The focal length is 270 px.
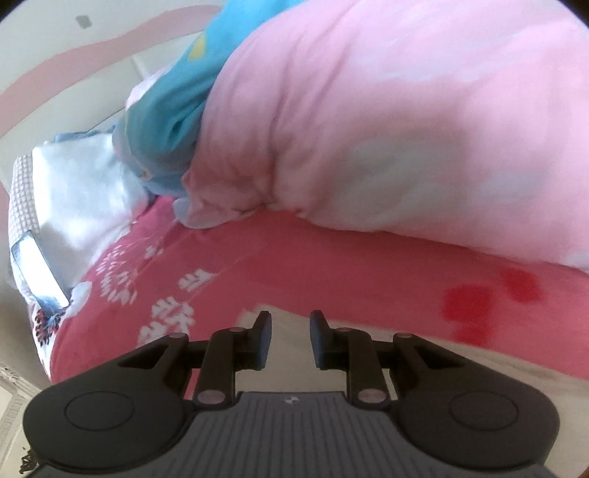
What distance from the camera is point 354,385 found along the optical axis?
0.205 ft

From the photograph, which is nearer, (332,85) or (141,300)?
(332,85)

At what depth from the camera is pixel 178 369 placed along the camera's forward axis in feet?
0.237

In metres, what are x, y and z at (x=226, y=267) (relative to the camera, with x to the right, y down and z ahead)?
(-0.076, 0.017, 0.312)

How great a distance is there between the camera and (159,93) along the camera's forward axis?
0.622 ft

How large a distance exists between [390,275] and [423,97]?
0.162 meters

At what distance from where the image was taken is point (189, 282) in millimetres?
309

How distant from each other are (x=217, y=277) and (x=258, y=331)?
217mm

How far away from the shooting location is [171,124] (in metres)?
0.211

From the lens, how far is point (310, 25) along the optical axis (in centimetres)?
15.0

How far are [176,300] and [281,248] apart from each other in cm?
13.6

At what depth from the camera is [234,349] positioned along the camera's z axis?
83 mm

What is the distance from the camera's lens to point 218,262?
0.324 m

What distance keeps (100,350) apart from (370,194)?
1.138ft

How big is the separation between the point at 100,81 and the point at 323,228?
1.014 m

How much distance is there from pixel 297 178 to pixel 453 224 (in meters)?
0.144

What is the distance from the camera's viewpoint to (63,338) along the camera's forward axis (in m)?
0.293

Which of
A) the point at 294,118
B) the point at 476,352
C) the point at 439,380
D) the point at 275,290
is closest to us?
the point at 439,380

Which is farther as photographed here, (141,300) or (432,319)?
(141,300)

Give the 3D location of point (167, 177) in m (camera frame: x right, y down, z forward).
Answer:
(-0.163, -0.099, 0.324)

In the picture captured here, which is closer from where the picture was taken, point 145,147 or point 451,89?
point 451,89

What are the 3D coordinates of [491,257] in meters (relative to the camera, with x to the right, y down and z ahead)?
(0.198, 0.005, 0.220)

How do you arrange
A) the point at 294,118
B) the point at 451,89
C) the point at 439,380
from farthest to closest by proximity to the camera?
the point at 294,118 > the point at 451,89 > the point at 439,380
